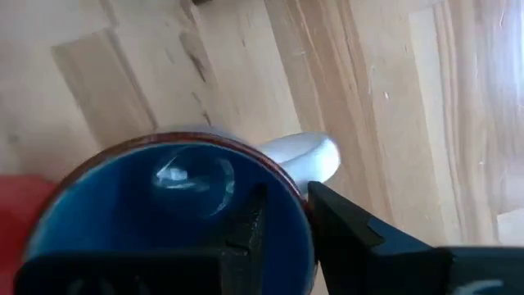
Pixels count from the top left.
the blue mug near (111, 201) side relative to gripper (left/right) ... Left.
in-hand camera vertical offset from the tool axis to the blue mug near (111, 201) ... 1 mm down.
